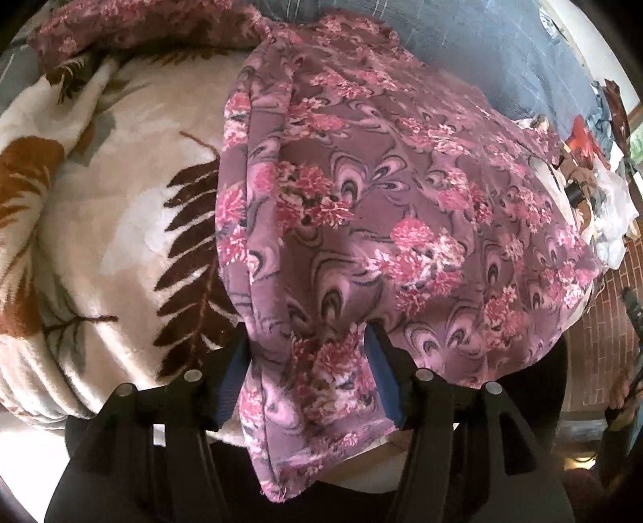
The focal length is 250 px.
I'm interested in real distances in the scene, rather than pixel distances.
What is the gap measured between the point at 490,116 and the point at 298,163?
1.382 feet

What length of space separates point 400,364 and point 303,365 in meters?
0.05

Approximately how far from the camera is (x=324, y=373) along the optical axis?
0.11 meters

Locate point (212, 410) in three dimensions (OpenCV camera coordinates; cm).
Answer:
(-2.9, 4.4, 6.3)

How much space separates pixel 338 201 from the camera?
5.08 inches

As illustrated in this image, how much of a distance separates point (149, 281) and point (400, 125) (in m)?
0.21

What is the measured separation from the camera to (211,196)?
12.9 cm

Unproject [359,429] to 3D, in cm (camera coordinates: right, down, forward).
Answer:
(2.8, 8.9, 11.2)

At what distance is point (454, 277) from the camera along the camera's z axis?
128 mm

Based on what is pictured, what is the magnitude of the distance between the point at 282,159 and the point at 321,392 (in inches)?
4.91

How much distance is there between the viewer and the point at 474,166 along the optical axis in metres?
0.17

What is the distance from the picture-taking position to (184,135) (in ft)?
0.46

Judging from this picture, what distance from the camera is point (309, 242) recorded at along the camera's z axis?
123mm

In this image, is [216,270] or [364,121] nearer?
[216,270]

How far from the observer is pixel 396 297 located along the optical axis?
0.12 m

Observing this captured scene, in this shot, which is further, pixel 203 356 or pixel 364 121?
pixel 364 121

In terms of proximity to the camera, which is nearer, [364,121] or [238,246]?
[238,246]

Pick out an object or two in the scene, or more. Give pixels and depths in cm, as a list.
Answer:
- pink flowered garment (386,225): 12.8 cm
- cream leaf-print blanket (120,209): 11.8 cm
